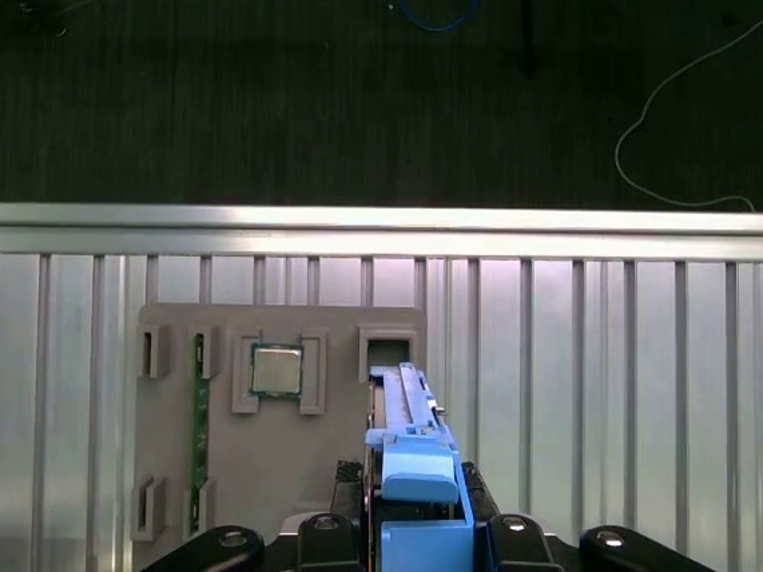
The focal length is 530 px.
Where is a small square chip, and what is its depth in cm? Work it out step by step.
Position in the image: (277, 364)
Opposite edges: (275, 395), (277, 344)
Apparent size = √((277 - 275)² + (395 - 344)²) = 51 px
Real size ≈ 3.5 cm
Depth = focal length × real size / apparent size = 530 × 3.5 / 51 = 36.4 cm
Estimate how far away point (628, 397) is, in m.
0.394
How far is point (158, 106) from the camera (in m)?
1.201
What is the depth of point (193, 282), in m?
0.388
